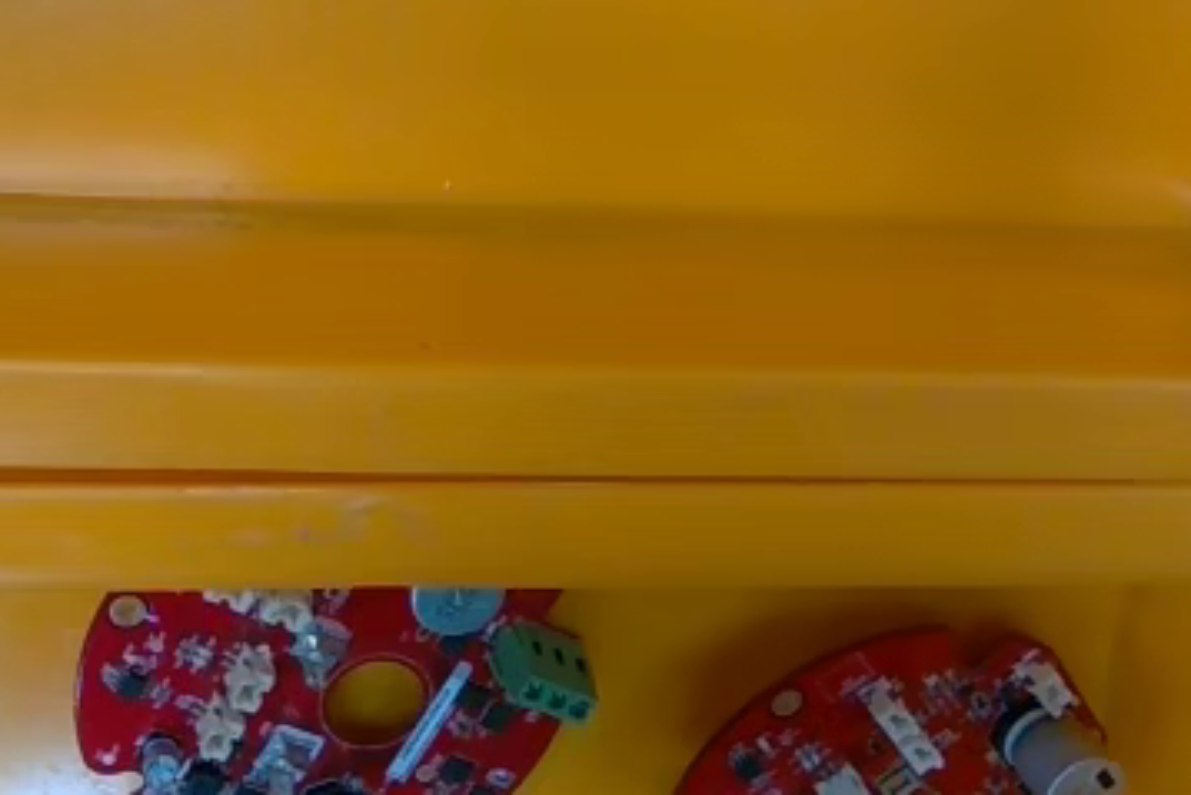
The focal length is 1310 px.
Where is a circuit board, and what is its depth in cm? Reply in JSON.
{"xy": [221, 723], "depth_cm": 23.1}
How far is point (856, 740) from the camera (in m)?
0.244
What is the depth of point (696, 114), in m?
0.224
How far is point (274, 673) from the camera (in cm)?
22.9
